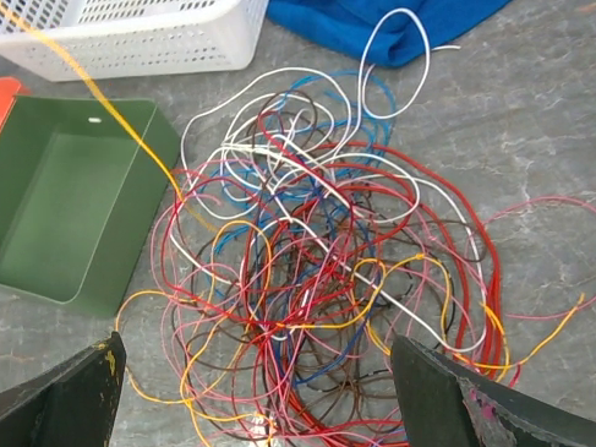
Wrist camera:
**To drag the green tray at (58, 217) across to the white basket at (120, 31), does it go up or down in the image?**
up

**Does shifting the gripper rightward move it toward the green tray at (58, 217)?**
no

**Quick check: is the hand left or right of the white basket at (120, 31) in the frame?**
right

